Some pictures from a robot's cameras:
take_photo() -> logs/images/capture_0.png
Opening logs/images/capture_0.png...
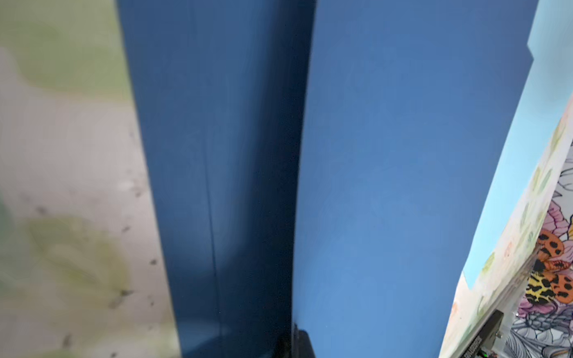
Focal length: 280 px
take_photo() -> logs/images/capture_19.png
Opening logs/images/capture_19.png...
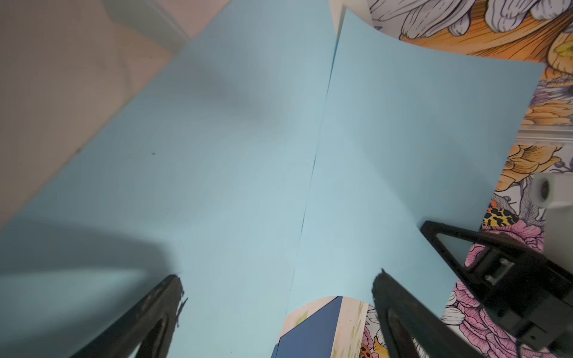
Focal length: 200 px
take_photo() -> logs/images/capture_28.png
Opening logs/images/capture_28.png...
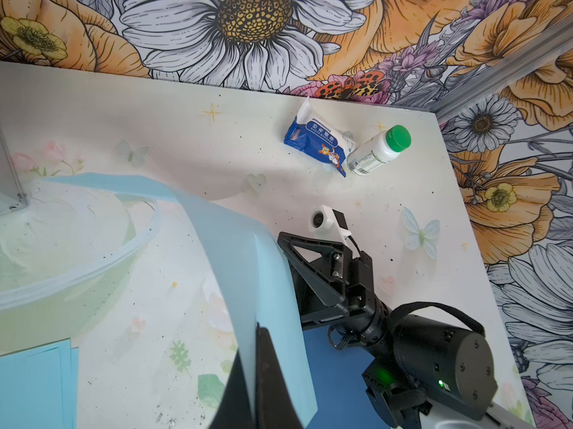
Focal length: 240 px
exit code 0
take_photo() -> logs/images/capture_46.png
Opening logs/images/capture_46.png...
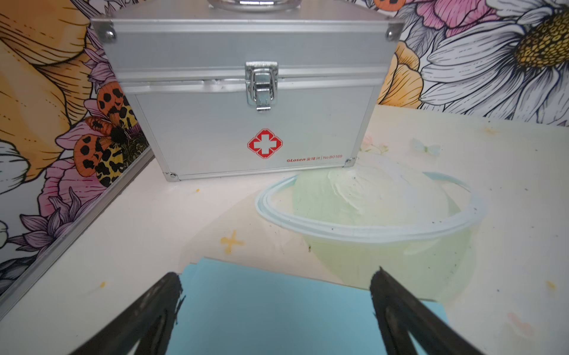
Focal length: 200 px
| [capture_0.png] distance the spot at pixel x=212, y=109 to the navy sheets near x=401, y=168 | 8 centimeters |
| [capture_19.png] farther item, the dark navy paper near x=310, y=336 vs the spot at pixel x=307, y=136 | the dark navy paper near x=310, y=336 |
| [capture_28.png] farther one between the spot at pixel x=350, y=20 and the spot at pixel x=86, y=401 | the spot at pixel x=350, y=20 |
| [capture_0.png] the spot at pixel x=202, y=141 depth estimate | 6 centimeters |
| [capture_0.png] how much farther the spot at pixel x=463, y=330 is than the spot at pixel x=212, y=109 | 22 centimeters |
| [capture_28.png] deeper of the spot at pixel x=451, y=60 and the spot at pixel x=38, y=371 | the spot at pixel x=451, y=60 |
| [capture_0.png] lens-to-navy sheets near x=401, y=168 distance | 11 centimeters |
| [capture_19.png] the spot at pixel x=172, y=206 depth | 10 centimeters |
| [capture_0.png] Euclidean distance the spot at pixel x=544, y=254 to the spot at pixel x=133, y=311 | 71 centimeters |
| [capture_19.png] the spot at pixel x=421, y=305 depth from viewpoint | 7 centimeters |
